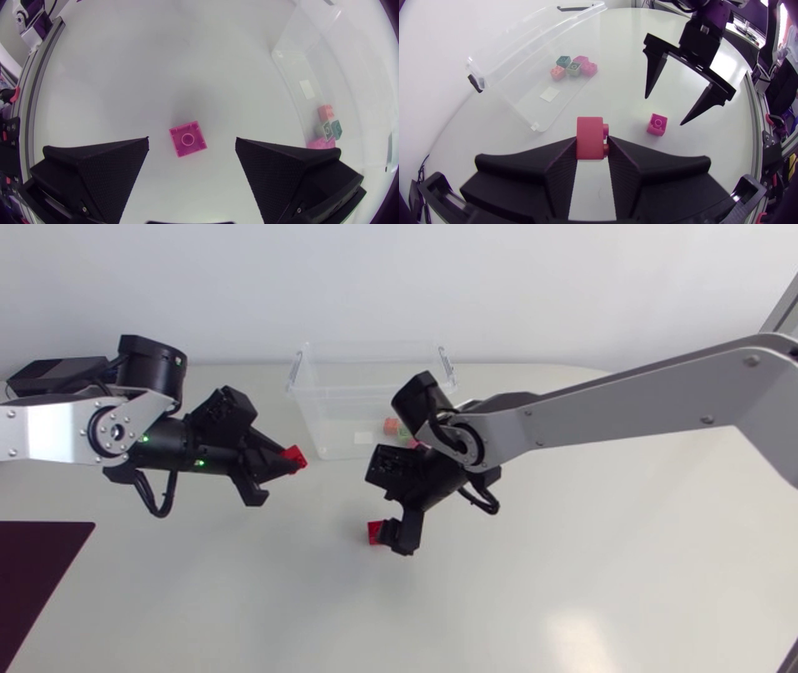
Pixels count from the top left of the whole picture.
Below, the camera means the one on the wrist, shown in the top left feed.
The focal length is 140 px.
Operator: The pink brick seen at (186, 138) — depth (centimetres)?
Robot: about 14.7 cm
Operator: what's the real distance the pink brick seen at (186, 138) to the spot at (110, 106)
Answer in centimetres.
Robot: about 11.1 cm
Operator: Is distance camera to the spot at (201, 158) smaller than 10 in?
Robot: yes
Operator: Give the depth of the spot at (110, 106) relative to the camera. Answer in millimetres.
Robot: about 167 mm
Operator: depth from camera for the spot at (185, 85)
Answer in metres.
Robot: about 0.189 m
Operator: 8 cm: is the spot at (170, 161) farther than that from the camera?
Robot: yes
